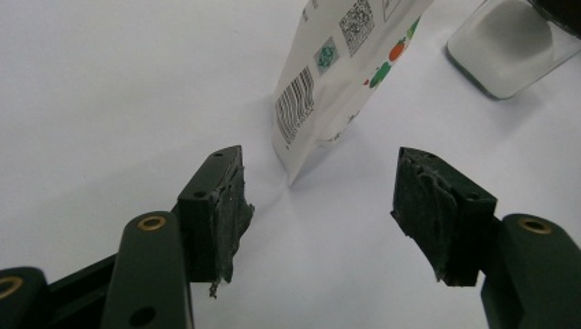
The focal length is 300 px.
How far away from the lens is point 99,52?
159 millimetres

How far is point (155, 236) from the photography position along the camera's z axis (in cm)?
6.3

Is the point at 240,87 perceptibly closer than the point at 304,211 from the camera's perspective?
No

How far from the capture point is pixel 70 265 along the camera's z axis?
112mm

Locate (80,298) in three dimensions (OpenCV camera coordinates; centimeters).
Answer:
(-4.3, 2.7, 6.0)

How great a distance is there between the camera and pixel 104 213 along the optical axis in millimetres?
124

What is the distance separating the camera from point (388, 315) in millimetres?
140

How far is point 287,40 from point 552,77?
28.2cm

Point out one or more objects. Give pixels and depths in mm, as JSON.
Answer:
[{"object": "pouch", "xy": [343, 67], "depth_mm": 113}]

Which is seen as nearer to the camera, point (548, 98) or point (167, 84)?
point (167, 84)

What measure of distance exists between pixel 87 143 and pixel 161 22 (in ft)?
0.299

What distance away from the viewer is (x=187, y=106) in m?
0.160

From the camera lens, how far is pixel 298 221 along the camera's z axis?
148mm

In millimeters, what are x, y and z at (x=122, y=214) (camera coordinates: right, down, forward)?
(-72, 21, 126)

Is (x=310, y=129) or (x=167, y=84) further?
(x=167, y=84)

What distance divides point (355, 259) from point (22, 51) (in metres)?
0.195

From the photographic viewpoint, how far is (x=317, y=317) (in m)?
0.130

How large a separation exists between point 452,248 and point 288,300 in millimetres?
80
